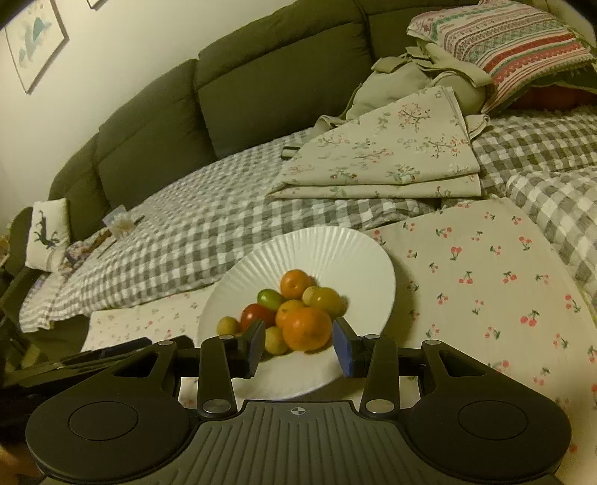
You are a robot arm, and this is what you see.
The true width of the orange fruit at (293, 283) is 34 mm.
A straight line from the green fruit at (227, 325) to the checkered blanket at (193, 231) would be 230 mm long.
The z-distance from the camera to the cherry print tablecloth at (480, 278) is 218 mm.
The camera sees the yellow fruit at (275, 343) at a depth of 247 mm.
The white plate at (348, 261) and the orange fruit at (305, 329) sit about 99 mm from each other.
